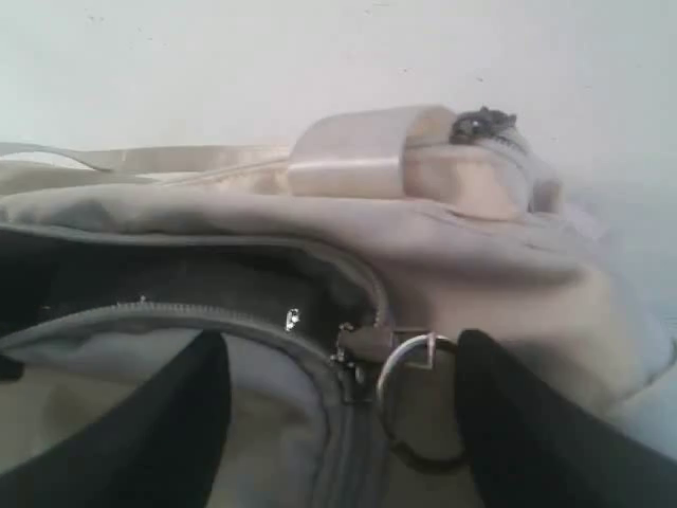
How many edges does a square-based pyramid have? A square-based pyramid has eight edges.
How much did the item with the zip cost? Can't tell from the photo.
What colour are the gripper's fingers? The gripper's fingers are black.
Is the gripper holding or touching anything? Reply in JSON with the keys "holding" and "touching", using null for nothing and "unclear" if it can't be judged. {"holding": null, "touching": "unclear"}
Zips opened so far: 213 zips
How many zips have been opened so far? So far, 213 zips have been opened.
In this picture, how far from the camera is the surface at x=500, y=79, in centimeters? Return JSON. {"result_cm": 30.3}
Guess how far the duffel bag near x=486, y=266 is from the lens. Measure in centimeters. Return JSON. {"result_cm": 12.3}
